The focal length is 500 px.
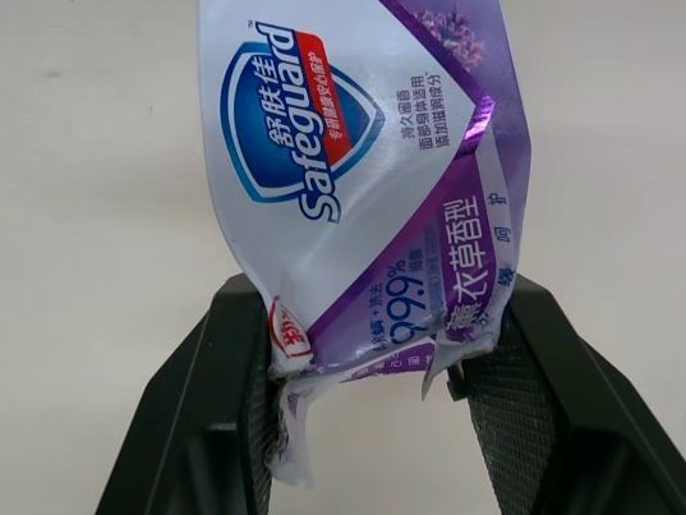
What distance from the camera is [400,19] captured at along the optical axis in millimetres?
87

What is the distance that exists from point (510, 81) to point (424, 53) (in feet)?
0.05

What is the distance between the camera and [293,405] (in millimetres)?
77

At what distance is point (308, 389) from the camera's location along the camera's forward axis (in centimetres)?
7.5

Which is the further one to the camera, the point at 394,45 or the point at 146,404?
the point at 394,45

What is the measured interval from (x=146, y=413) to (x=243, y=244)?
2.8cm

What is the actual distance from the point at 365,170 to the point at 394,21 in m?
0.03

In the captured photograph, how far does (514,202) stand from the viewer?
3.04 inches

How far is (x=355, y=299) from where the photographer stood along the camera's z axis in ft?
0.24

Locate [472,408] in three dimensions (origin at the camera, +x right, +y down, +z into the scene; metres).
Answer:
(0.023, 0.027, 0.090)

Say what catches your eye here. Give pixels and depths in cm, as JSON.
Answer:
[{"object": "crumpled pack", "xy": [358, 125], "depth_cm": 8.1}]

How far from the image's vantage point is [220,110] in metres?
0.08

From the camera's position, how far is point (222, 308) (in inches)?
2.93

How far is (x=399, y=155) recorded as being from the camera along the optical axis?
7.9 cm

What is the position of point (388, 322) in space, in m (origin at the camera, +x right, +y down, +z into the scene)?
(0.007, 0.009, 0.073)

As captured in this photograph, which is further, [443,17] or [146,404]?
[443,17]

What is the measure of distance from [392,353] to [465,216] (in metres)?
0.02
